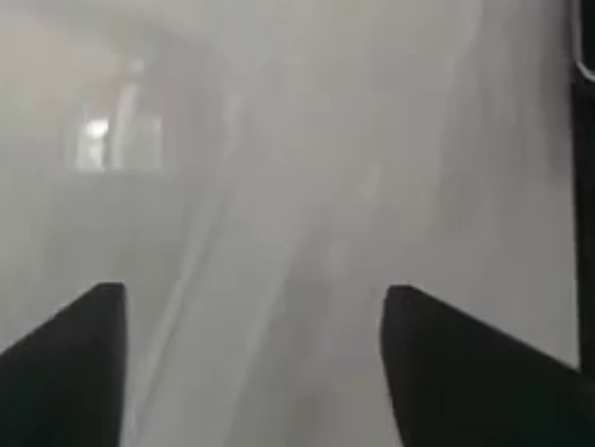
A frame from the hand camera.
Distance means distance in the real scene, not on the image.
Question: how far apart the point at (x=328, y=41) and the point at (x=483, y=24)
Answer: A straight line from the point at (x=328, y=41) to the point at (x=483, y=24) would be 36 millimeters long.

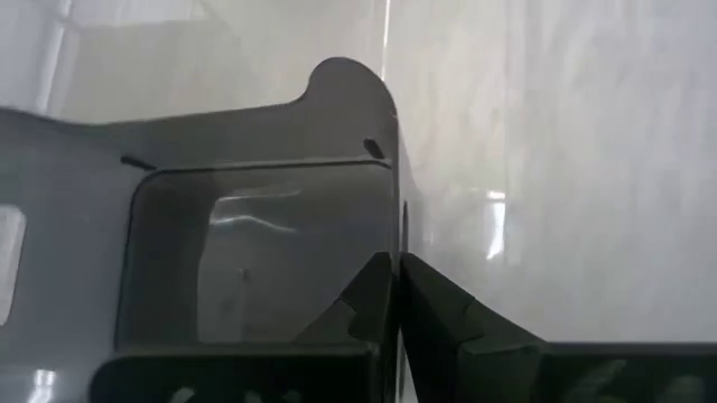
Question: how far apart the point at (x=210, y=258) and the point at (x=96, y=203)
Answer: A straight line from the point at (x=210, y=258) to the point at (x=96, y=203) would be 66 millimeters long.

